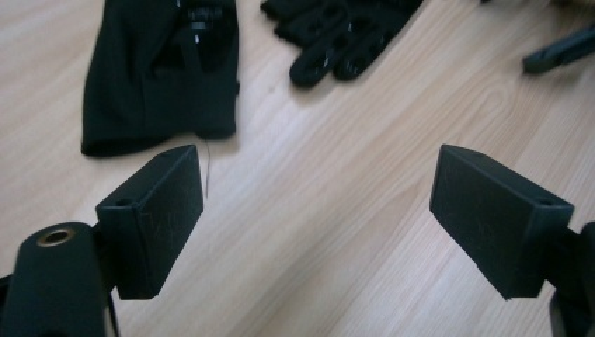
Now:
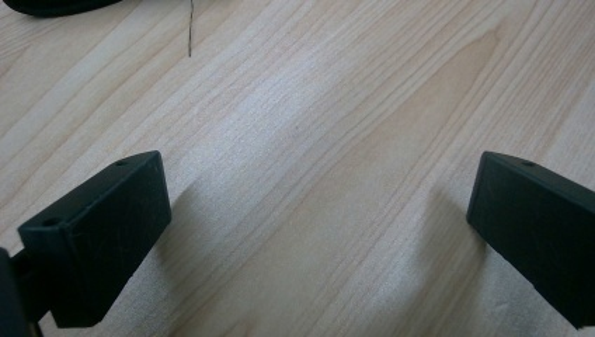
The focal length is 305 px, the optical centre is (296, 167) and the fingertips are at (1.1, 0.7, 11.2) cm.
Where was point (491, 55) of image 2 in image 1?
[411, 206]
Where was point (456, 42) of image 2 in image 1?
[388, 195]
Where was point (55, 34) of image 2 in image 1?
[113, 170]
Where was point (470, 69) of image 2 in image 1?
[395, 217]
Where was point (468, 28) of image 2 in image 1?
[397, 183]
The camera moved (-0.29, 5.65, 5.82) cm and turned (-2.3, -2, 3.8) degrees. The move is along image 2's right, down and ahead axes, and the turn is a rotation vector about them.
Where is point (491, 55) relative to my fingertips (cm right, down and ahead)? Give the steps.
Same point in image 1: (411, 206)
Lens distortion: small
Without the rotation = (411, 206) rotated by (2.3, 2, -3.8) degrees = (425, 186)
Disparity in y = 186 - 55 = 131 px
Pixels from centre = 186 - 167 = 19 px
Depth = (focal length · move down - pixels from centre · move ahead) / disparity = (305 · 5.65 - 19 · 5.82) / 131 = (1723.25 - 110.58) / 131 = 1612.67 / 131 = 12.3 cm
Right of the camera ≈ 8.0 cm
Down from the camera ≈ -4.6 cm
Offset = (right, down, depth) - fingertips = (8.0, -4.6, 12.3) - (1.1, 0.7, 11.2) = (6.9, -5.3, 1.1) cm
Is that point where the fingertips would close? no
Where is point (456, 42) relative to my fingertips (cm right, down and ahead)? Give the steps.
Same point in image 1: (388, 195)
Lens distortion: small
Without the rotation = (388, 195) rotated by (2.3, 2, -3.8) degrees = (401, 176)
Disparity in y = 176 - 42 = 134 px
Pixels from centre = 176 - 167 = 9 px
Depth = (focal length · move down - pixels from centre · move ahead) / disparity = (305 · 5.65 - 9 · 5.82) / 134 = (1723.25 - 52.38) / 134 = 1670.87 / 134 = 12.5 cm
Right of the camera ≈ 6.7 cm
Down from the camera ≈ -5.2 cm
Offset = (right, down, depth) - fingertips = (6.7, -5.2, 12.5) - (1.1, 0.7, 11.2) = (5.6, -5.9, 1.3) cm
Is that point where the fingertips would close? no
